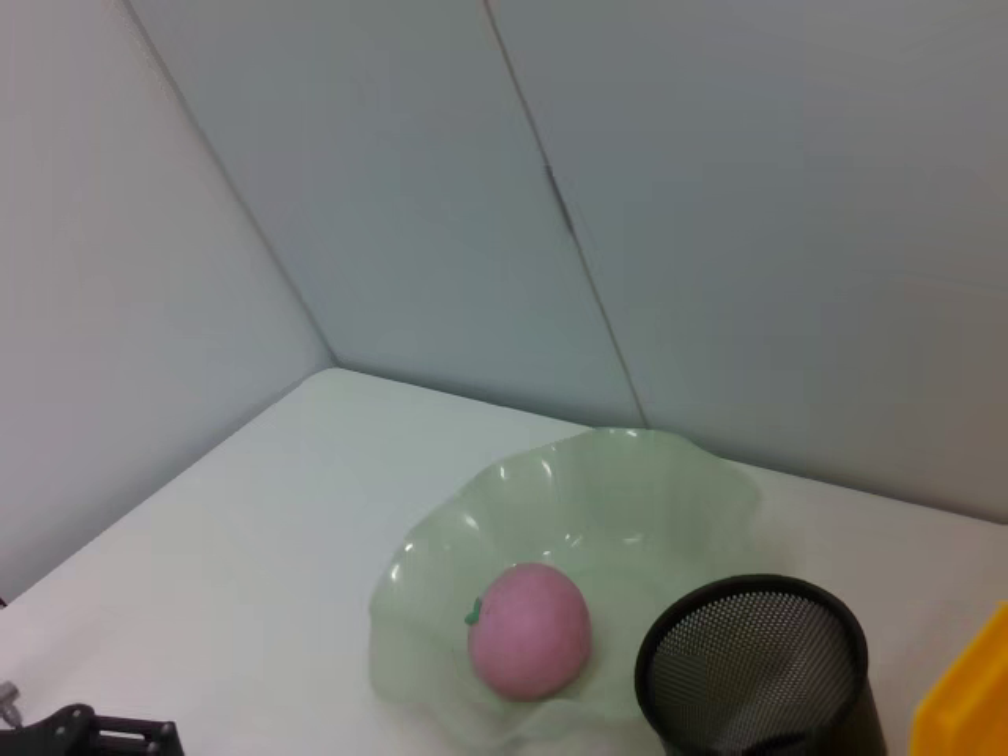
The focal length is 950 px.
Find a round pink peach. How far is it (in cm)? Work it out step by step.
Position in the image: (529, 637)
Edges: (529, 564), (529, 700)
Size in pixels = 700 − 564 = 136 px
True size ≈ 6.7 cm
Depth = focal length × true size ÷ size in pixels = 950 × 6.7 ÷ 136 = 46.8 cm
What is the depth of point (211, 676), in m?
0.623
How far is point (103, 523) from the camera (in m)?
0.876
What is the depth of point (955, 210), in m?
0.436
